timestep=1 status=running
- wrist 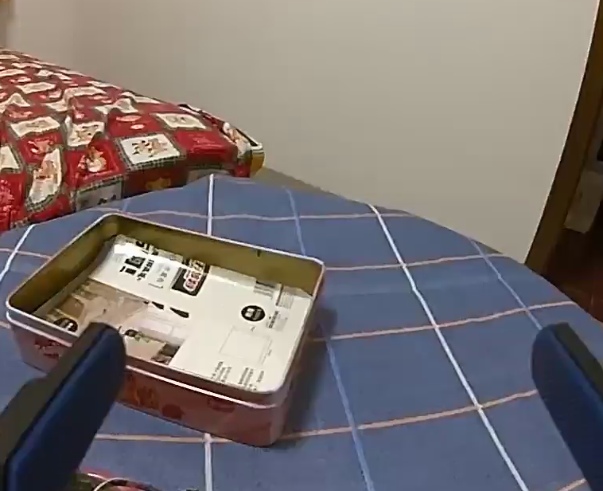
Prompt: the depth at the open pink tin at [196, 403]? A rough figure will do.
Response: 0.3 m.

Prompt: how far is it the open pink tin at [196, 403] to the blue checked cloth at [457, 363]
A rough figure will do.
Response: 0.2 m.

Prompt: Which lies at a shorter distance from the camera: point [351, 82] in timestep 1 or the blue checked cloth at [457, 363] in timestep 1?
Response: The blue checked cloth at [457, 363] in timestep 1.

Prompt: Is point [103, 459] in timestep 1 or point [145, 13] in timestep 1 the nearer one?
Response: Point [103, 459] in timestep 1.

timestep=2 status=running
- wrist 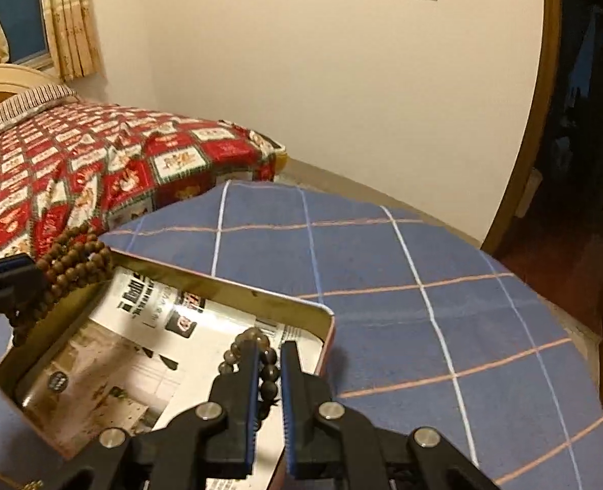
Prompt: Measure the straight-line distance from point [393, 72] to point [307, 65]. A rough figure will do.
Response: 0.4 m.

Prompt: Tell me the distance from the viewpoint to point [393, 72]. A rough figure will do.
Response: 1.1 m.

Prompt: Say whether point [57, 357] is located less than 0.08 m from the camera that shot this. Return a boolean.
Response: False

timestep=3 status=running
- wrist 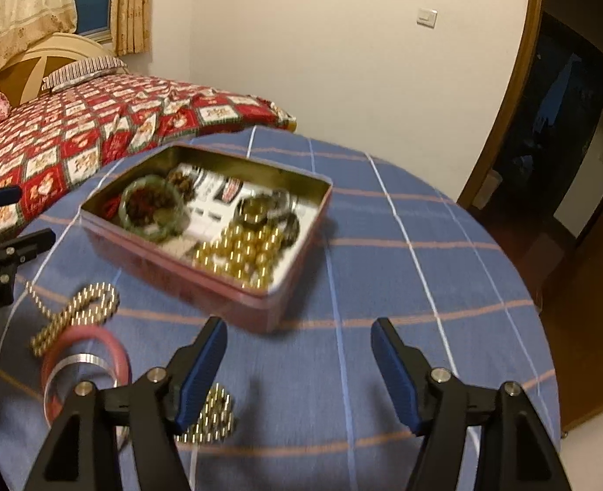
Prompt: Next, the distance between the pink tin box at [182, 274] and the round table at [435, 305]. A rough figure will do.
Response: 0.2 m.

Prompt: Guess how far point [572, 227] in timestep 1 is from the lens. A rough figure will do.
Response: 1.9 m.

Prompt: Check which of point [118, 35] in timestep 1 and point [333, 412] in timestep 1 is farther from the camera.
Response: Point [118, 35] in timestep 1.

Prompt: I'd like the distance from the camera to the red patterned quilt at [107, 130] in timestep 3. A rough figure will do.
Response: 0.4 m.

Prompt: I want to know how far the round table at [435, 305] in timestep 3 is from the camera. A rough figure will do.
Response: 0.2 m.

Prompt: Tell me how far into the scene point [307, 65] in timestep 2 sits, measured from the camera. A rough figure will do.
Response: 1.3 m.

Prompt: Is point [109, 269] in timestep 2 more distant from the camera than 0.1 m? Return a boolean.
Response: True

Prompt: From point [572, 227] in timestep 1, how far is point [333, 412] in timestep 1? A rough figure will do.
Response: 2.0 m.

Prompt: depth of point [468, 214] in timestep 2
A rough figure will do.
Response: 1.2 m.

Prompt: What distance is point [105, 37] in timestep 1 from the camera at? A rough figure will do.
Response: 2.2 m.

